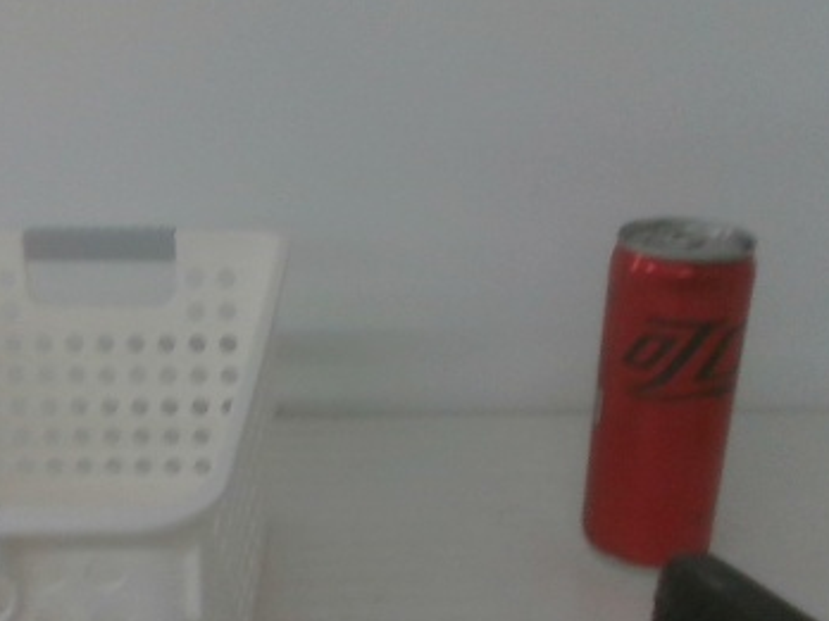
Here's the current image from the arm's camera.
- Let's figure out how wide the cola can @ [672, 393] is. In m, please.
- 0.053 meters
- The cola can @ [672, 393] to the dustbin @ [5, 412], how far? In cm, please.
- 32.0 centimeters
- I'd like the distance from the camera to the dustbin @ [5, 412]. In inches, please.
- 21.5 inches
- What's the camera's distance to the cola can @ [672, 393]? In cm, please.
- 44.1 centimeters
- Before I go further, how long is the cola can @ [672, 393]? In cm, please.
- 15.3 centimeters
